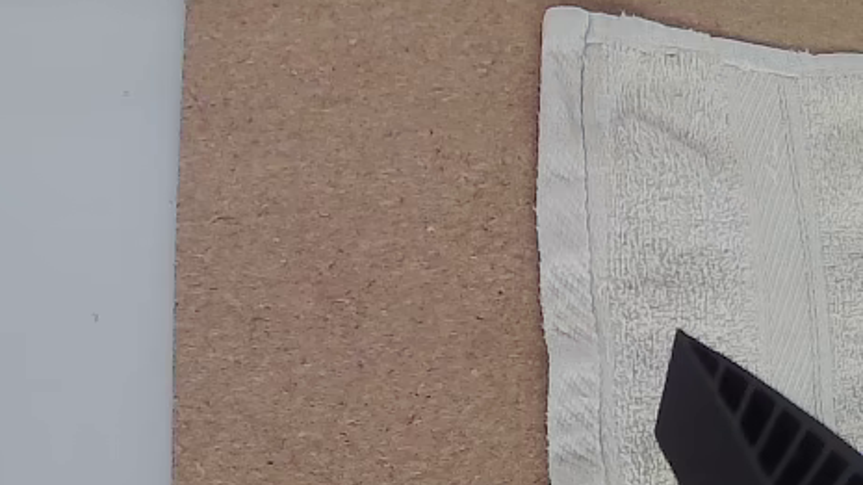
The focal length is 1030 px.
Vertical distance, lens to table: 255 millimetres.
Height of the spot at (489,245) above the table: 0 millimetres.
